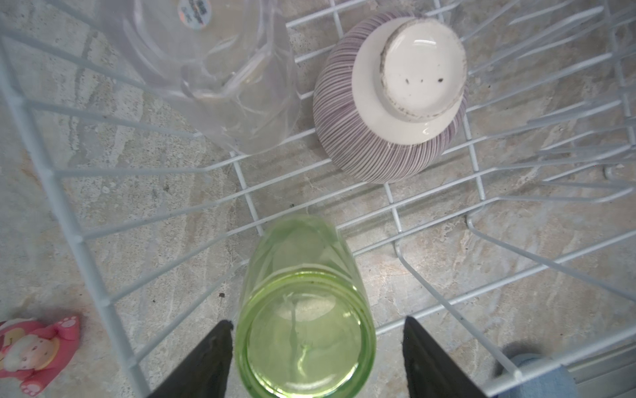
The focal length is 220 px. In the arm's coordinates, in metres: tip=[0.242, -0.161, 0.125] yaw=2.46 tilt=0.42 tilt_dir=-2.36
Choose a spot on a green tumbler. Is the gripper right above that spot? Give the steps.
Green tumbler: pixel (305, 330)
Spot straight below the gripper: (310, 327)
Offset right in the image ≈ -0.002 m
Offset up in the image ≈ -0.001 m
Image right, in the arm's axes = (cos(yaw), sin(yaw)) = (cos(2.46), sin(2.46)) = (-0.777, 0.630)
Image up, in the arm's axes = (-sin(yaw), cos(yaw)) = (-0.630, -0.777)
Move = offset right × image right + offset up × image up = -0.002 × (-0.777, 0.630) + (-0.001) × (-0.630, -0.777) = (0.002, 0.000) m
Goal = tip + move = (0.242, -0.161) + (0.002, 0.000) = (0.244, -0.161) m
Distance to move = √(0.002² + 0.000²) = 0.002 m
Lined up (within 0.02 m)? 0.002 < 0.02, so yes
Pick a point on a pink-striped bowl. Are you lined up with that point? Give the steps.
Pink-striped bowl: pixel (376, 161)
Spot straight below the gripper: (310, 327)
Offset right in the image ≈ 0.047 m
Offset up in the image ≈ 0.075 m
Image right, in the arm's axes = (cos(yaw), sin(yaw)) = (cos(2.46), sin(2.46)) = (-0.777, 0.630)
Image up, in the arm's axes = (-sin(yaw), cos(yaw)) = (-0.630, -0.777)
Move = offset right × image right + offset up × image up = 0.047 × (-0.777, 0.630) + 0.075 × (-0.630, -0.777) = (-0.084, -0.029) m
Goal = tip + move = (0.242, -0.161) + (-0.084, -0.029) = (0.158, -0.190) m
Distance to move = √((-0.084)² + (-0.029)²) = 0.089 m
Lined up (within 0.02 m)? 0.089 ≥ 0.02, so no
